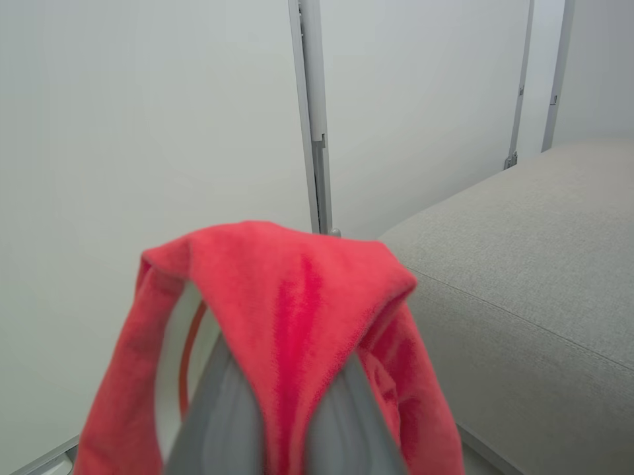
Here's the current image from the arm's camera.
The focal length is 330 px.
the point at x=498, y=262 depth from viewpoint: 0.49 metres
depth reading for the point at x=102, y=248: 0.52 metres
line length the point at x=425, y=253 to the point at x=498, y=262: 0.10 metres
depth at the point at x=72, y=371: 0.55 metres
